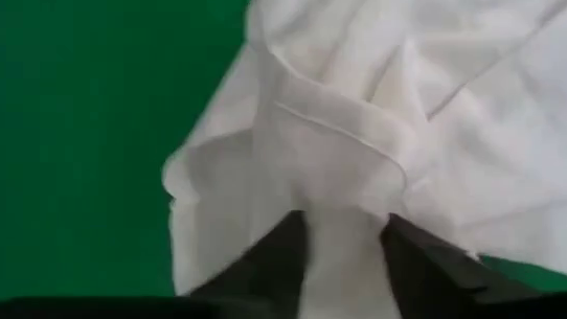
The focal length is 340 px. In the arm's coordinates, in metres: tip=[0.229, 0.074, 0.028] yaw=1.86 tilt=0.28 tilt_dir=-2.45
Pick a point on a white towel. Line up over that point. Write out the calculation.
White towel: pixel (465, 114)
Where the gripper would land: (344, 224)
Gap right in the picture ≈ 0.039 m
Gap up in the picture ≈ 0.036 m
Picture right, in the arm's axes = (cos(yaw), sin(yaw)) = (cos(1.86), sin(1.86)) = (-0.285, 0.958)
Picture up, in the arm's axes = (-sin(yaw), cos(yaw)) = (-0.958, -0.285)
Move = gap right × picture right + gap up × picture up = 0.039 × (-0.285, 0.958) + 0.036 × (-0.958, -0.285) = (-0.046, 0.027) m
Target = tip + move = (0.229, 0.074) + (-0.046, 0.027) = (0.183, 0.101) m
Length of the move = √((-0.046)² + 0.027²) = 0.053 m
Lined up before moving (within 0.02 m)? 0.053 ≥ 0.02, so no
